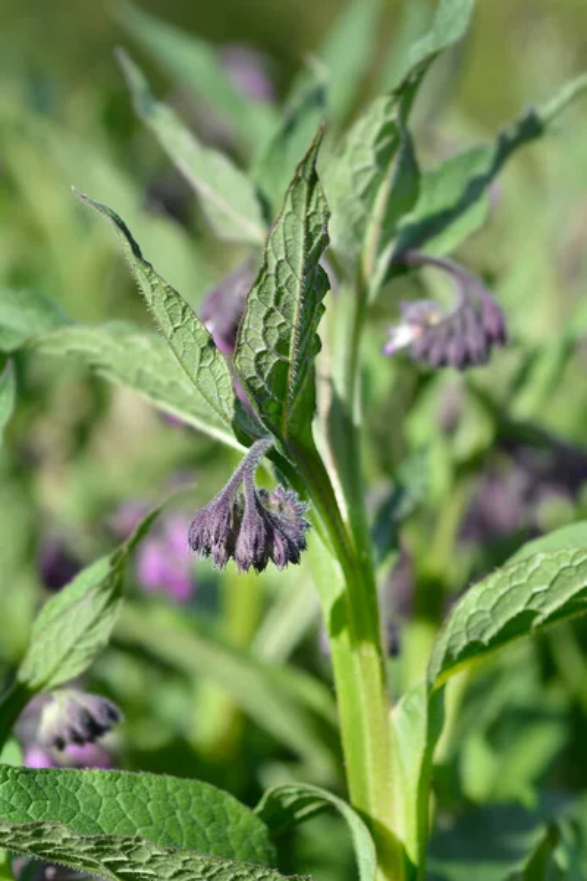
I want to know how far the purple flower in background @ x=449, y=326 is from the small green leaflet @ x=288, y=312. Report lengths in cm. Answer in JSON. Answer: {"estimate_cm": 14.2}
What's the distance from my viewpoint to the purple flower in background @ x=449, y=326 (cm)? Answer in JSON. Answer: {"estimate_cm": 59.8}
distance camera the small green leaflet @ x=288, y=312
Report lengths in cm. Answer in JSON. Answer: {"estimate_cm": 46.6}
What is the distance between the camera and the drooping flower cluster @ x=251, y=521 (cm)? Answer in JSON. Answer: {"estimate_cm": 46.7}
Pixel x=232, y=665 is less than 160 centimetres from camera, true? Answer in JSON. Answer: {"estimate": true}
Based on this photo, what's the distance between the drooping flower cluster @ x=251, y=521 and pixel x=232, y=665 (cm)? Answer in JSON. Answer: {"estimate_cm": 31.2}
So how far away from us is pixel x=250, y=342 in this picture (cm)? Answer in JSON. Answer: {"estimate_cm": 46.7}
